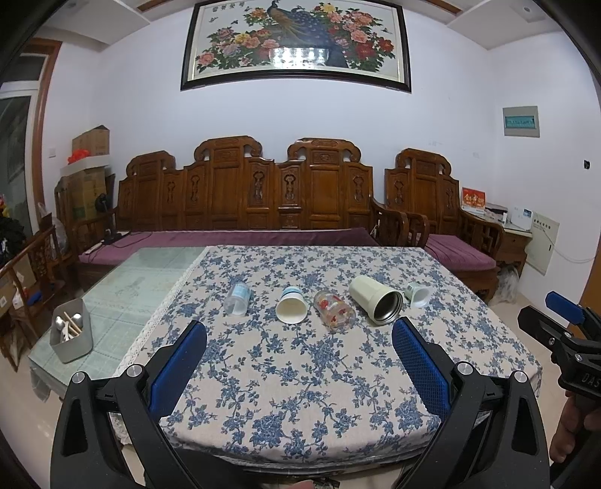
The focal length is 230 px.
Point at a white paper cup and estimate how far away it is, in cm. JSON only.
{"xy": [291, 309], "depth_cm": 51.7}
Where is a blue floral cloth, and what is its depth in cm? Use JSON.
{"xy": [276, 396], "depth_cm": 33.8}
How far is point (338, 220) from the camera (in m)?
1.60
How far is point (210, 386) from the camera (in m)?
0.34
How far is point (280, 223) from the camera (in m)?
1.59
